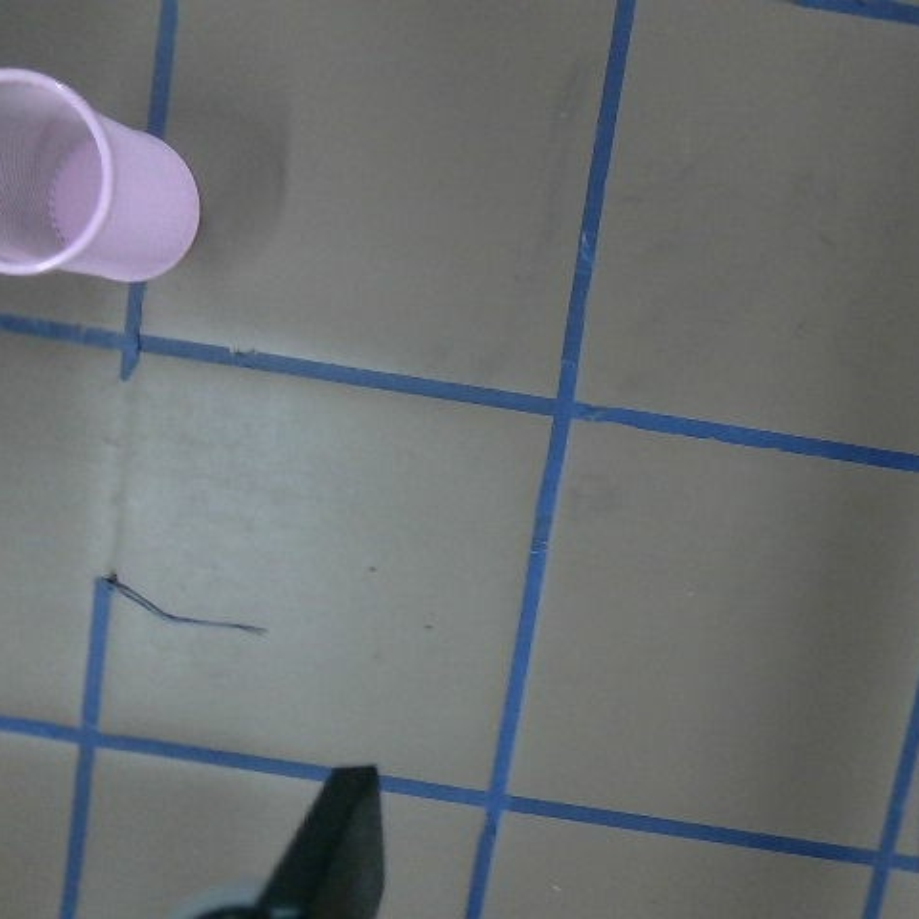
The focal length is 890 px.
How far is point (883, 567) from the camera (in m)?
0.52
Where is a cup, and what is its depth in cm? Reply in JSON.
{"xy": [71, 190], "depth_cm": 48.8}
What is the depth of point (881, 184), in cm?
49.1
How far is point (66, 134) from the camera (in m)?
0.46
